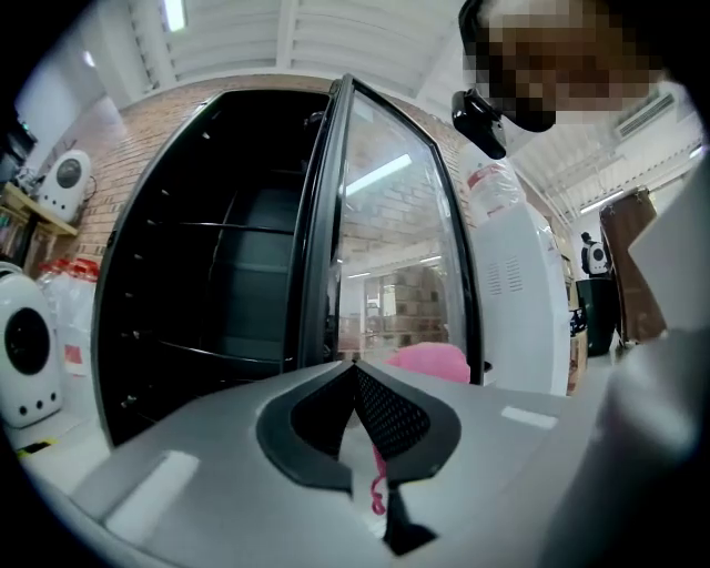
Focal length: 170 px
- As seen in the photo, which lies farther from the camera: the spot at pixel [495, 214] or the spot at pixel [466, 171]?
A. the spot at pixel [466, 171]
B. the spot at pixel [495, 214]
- A
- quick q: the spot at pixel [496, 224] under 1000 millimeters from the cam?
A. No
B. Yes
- B
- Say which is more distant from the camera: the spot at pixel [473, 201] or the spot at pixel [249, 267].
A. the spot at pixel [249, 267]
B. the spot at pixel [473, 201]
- B
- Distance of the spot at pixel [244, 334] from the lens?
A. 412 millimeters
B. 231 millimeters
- A
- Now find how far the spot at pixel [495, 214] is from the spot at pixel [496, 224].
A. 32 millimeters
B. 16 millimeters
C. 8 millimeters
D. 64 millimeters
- D
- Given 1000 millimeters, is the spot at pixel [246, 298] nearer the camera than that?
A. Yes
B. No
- A
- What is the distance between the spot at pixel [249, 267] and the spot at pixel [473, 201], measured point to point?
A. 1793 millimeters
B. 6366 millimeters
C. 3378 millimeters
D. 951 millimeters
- D
